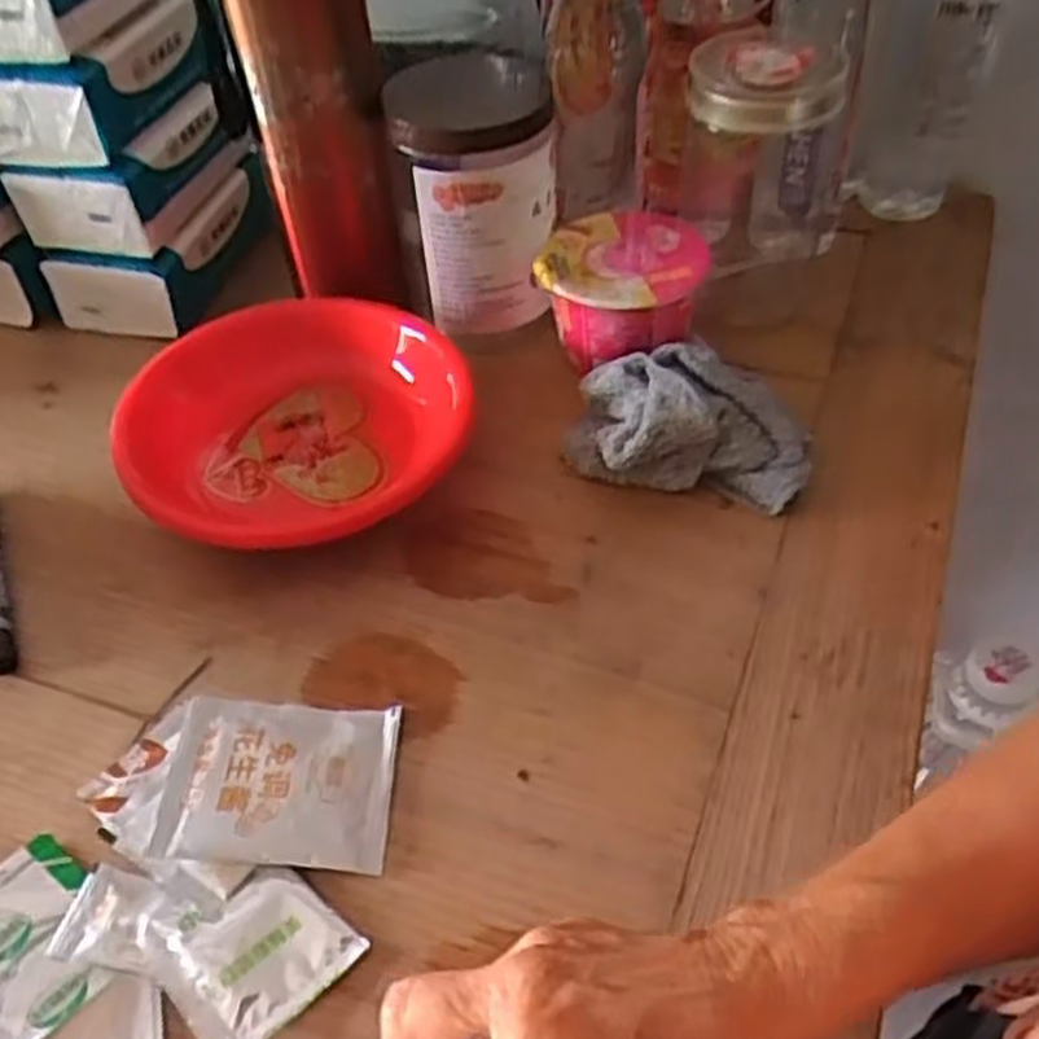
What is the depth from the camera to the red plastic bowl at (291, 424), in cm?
56.1
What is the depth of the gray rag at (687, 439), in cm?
55.8
